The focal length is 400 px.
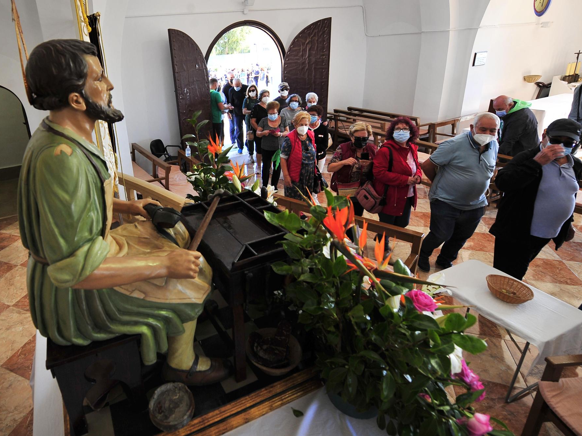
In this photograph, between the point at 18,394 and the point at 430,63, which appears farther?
the point at 430,63

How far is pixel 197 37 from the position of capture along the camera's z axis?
763 centimetres

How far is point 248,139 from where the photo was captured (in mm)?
6705

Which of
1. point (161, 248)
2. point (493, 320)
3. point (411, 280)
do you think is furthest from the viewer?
point (493, 320)

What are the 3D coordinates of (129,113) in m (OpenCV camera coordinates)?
(-3.03, -1.95, 7.38)

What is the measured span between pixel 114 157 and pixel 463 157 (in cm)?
292

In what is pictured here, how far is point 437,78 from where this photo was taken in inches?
352

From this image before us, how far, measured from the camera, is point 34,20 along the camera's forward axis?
3583 mm

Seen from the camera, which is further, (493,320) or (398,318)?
(493,320)

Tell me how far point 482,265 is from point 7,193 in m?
7.27

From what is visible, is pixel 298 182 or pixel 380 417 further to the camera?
pixel 298 182

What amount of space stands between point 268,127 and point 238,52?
5.02 m

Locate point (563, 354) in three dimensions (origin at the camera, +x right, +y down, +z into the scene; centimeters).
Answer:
(162, 81, 244)

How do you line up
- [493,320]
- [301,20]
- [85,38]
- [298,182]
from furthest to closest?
[301,20] → [298,182] → [85,38] → [493,320]

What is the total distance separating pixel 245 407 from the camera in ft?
4.76

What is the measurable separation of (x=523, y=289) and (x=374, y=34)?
887 centimetres

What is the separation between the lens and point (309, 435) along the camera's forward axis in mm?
1408

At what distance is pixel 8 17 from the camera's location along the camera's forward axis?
4439 millimetres

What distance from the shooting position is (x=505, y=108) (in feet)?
17.6

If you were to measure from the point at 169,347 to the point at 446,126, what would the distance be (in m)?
9.42

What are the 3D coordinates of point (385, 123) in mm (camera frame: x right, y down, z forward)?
(2003, -2017, 8574)

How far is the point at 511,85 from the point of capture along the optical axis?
10515mm

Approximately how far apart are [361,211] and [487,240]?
1783 mm
